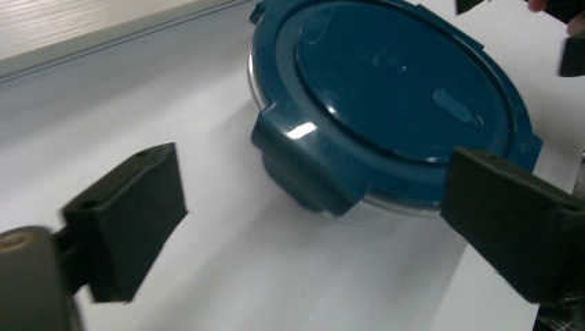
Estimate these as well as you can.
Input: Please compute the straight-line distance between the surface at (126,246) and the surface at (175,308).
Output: Around 0.073 metres.
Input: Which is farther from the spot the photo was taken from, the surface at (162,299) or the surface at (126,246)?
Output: The surface at (162,299).
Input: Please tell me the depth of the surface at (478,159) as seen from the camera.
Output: Around 0.081 metres.
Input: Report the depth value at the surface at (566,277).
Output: Around 0.061 metres.
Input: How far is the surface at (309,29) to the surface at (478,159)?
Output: Around 0.099 metres.
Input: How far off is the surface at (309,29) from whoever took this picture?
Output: Around 0.144 metres.
